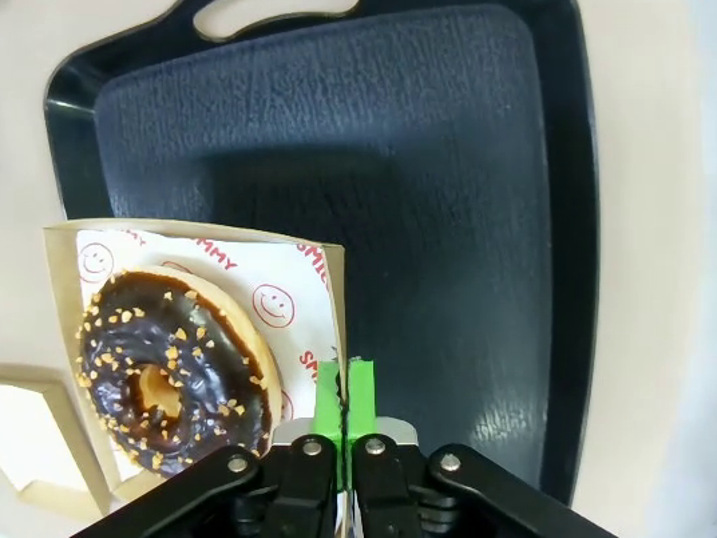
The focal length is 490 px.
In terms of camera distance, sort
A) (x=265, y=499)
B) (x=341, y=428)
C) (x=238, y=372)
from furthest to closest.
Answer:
(x=238, y=372)
(x=341, y=428)
(x=265, y=499)

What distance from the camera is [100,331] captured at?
0.152 meters

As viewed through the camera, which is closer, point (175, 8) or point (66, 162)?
point (175, 8)

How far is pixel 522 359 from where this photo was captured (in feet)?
0.872

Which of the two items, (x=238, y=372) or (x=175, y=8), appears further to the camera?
(x=175, y=8)

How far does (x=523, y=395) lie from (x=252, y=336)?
18.6 centimetres

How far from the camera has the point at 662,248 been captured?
0.238 m

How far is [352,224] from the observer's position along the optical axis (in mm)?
252

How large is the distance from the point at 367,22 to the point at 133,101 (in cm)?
13.7

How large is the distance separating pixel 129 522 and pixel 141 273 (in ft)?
0.314

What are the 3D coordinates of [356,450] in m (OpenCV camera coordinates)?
(0.000, 0.039, 0.101)

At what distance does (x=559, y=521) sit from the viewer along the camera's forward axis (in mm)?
76

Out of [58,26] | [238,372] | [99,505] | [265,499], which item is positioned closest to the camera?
[265,499]

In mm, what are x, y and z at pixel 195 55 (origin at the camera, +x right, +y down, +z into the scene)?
(-86, -114, 232)

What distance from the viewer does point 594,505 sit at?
0.305 metres

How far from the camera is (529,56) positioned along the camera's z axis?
214mm

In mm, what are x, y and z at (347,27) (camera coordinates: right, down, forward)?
(-5, -119, 220)

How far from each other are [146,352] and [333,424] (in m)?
0.074

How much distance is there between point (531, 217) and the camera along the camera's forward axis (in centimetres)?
24.0

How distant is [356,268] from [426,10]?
0.454 ft

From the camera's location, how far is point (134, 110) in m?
0.246

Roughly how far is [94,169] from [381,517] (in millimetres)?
260

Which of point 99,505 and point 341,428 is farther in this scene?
point 99,505
